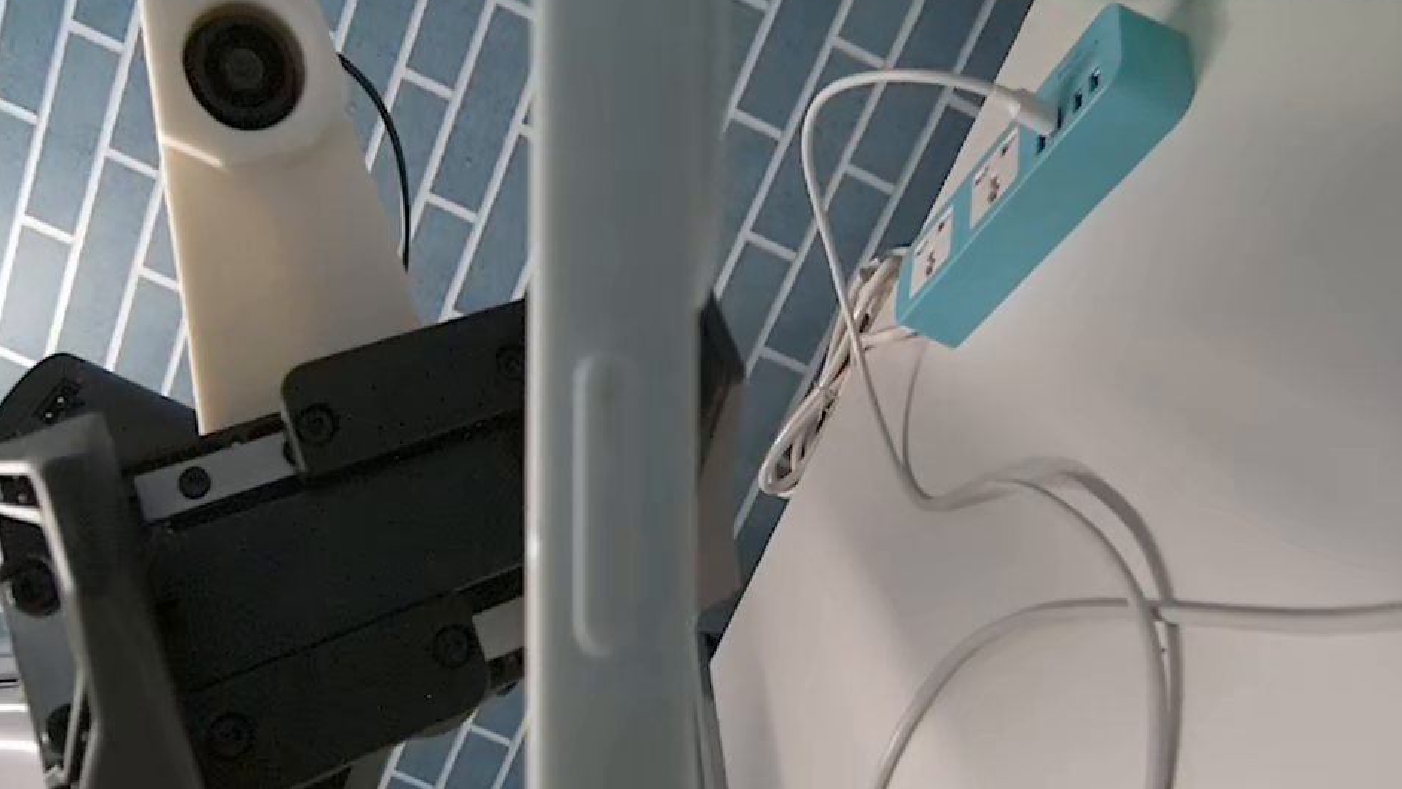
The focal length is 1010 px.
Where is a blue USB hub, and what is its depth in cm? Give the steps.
Location: (1118, 91)
Endpoints: (998, 139), (1082, 218)
Size in the image = sqrt((1082 - 998)**2 + (218 - 139)**2) = 115 px
Actual size ~ 4.6 cm
Depth = focal length * actual size / size in the image = 1010 * 4.6 / 115 = 40.4 cm
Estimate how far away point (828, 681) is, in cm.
47.7
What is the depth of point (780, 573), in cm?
59.7
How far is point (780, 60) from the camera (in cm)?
63.4
